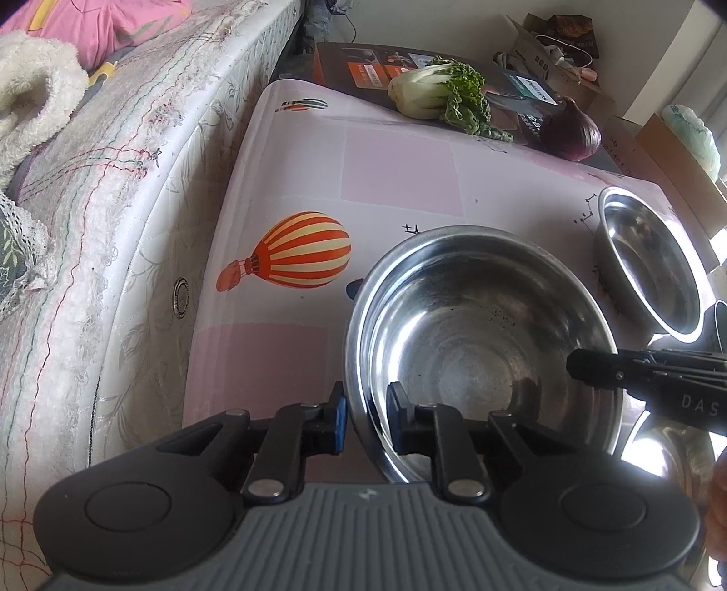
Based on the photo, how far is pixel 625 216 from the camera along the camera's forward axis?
266mm

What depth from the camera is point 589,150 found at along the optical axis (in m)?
0.38

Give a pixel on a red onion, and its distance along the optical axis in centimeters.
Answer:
(570,132), 37.6 centimeters

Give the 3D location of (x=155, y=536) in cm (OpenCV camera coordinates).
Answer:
(-3.7, 4.0, 4.1)

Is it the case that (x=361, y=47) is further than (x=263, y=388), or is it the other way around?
(x=361, y=47)

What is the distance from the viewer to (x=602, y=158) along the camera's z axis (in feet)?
1.56

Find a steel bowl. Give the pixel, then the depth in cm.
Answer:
(481, 345), 19.4 cm

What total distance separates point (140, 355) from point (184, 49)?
0.33 metres

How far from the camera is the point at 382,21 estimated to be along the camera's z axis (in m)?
1.14

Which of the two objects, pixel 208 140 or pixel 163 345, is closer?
pixel 163 345

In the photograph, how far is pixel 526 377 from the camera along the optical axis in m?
0.19

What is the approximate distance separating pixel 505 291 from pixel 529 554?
17.7 cm

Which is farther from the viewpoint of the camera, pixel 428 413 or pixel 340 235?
pixel 340 235

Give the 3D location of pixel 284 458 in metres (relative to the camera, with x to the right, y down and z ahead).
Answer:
(-0.019, 0.034, 0.071)

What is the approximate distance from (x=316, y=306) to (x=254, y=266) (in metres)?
0.05

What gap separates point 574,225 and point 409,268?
222 millimetres

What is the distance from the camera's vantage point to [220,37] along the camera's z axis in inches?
11.49

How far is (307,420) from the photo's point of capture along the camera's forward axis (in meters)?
0.09

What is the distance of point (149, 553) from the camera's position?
0.120 feet

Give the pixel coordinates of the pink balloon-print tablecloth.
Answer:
(400,172)
